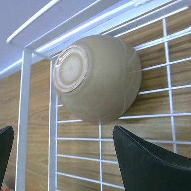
the taupe bowl at pixel [97, 78] how wide
A rough figure will do.
Answer: around 100 millimetres
how far away is the taupe bowl at pixel [97, 78] from the camera in this shot
A rough figure will do.
Answer: around 178 millimetres
